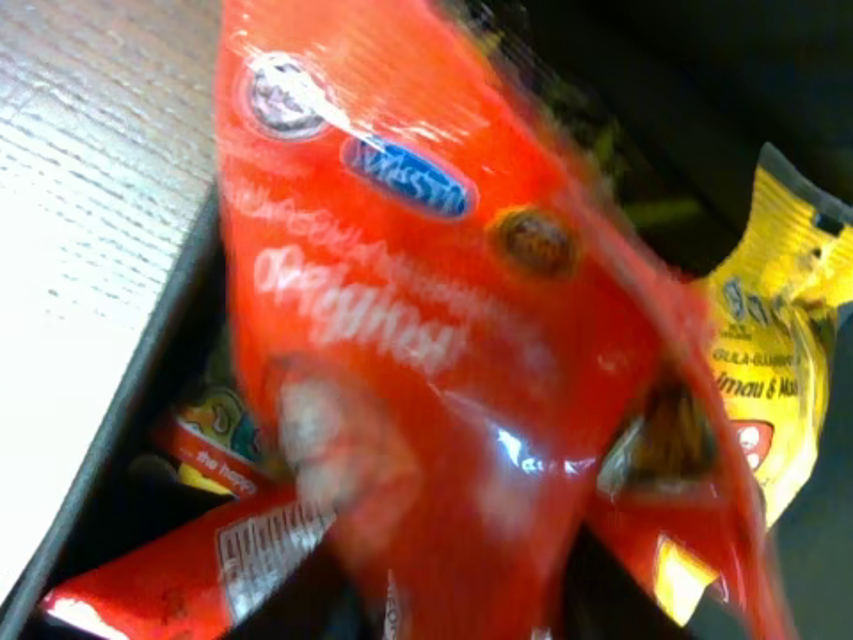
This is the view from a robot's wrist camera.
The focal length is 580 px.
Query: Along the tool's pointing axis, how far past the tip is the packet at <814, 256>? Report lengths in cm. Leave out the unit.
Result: 7.0
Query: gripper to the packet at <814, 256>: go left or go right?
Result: right
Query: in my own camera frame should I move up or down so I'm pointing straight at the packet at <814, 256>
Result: up
